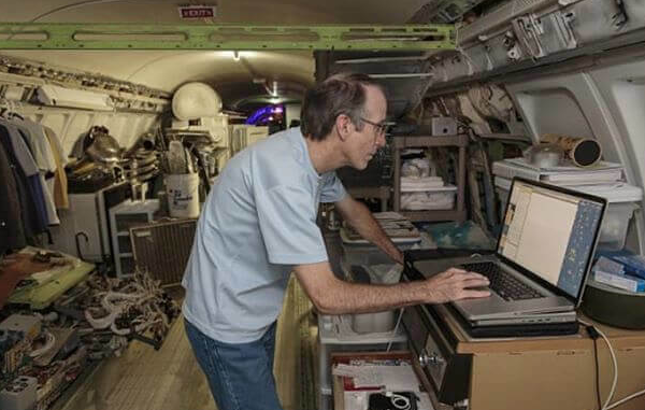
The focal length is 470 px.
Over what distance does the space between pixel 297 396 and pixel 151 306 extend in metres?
1.40

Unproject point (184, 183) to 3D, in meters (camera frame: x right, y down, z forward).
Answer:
(-1.32, -0.20, 4.47)

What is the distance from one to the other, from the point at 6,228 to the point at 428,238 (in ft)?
8.35

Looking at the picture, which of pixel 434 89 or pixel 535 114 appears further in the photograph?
pixel 434 89

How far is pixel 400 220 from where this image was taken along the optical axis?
2.39 meters

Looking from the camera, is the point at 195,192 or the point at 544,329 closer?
the point at 544,329

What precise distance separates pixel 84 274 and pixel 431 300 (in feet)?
9.49

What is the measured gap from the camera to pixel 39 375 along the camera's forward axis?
8.40ft

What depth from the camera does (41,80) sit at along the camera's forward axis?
3.27 metres

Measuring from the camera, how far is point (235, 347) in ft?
4.90

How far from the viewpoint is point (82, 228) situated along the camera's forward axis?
4.17m

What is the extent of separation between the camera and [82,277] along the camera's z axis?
130 inches

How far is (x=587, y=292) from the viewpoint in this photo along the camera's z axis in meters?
1.29

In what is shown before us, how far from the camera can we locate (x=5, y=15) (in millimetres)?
2569

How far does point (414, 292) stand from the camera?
123cm

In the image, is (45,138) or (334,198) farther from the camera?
(45,138)

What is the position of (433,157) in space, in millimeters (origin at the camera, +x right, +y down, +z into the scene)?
(723, -307, 3047)

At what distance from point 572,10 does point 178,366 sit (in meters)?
2.76

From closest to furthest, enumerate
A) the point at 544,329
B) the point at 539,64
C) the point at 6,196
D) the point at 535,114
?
the point at 544,329 < the point at 539,64 < the point at 535,114 < the point at 6,196

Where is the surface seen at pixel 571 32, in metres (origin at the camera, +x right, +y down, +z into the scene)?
(0.74, -0.51, 1.40)

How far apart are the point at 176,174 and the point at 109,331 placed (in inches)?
71.1

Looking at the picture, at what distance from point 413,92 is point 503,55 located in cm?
87

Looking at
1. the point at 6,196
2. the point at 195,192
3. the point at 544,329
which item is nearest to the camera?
the point at 544,329
